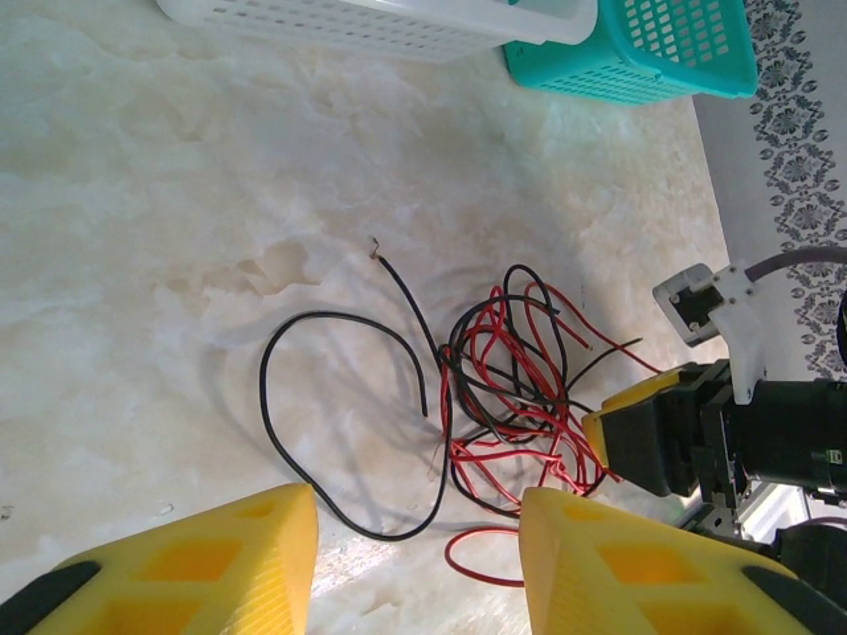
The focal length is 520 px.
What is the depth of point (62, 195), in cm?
22.2
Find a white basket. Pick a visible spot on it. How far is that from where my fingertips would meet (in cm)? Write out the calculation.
Where the fingertips would meet: pixel (419, 511), depth ≈ 9.4 cm
White basket: pixel (413, 29), depth ≈ 28.1 cm
Ahead = object depth - fingertip depth = 28.1 - 9.4 = 18.7 cm
Right of the fingertips ≈ -0.1 cm
Down from the fingertips ≈ -19.3 cm
Distance = sqrt(ahead^2 + right^2 + down^2) = sqrt(18.7^2 + (-0.1)^2 + (-19.3)^2) = 26.9 cm
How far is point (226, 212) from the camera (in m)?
0.265
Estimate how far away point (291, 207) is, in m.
0.288
